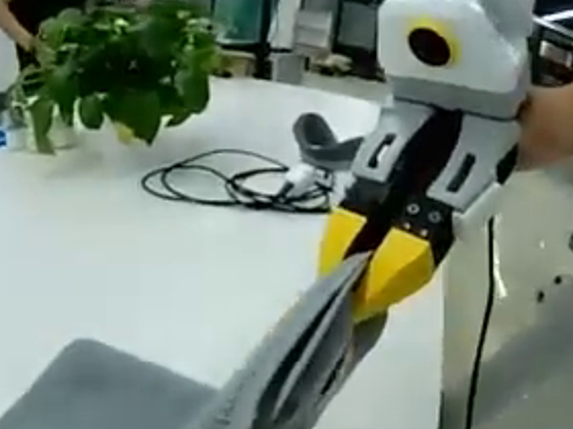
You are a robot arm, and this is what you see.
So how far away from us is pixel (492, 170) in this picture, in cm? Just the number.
19.8
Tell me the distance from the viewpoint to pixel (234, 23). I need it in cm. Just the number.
176.4
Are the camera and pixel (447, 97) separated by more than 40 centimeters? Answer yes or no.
No
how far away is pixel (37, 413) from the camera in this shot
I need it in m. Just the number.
0.262
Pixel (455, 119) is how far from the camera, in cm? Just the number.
24.1
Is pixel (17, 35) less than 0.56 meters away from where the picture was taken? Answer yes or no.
No
